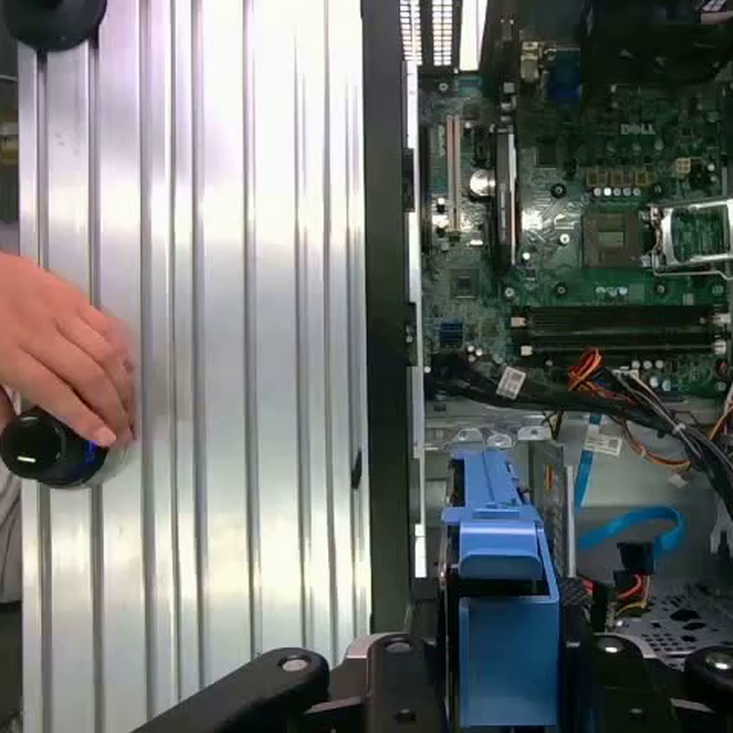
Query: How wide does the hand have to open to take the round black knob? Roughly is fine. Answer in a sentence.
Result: The round black knob is approximately 4 centimetres in width.
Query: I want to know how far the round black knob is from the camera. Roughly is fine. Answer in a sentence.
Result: Measured from the camera, the round black knob is 41 centimetres away.
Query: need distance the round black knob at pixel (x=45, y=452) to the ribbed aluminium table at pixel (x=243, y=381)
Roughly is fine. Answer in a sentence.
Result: The ribbed aluminium table lies at a distance from the round black knob of about 14 centimetres.
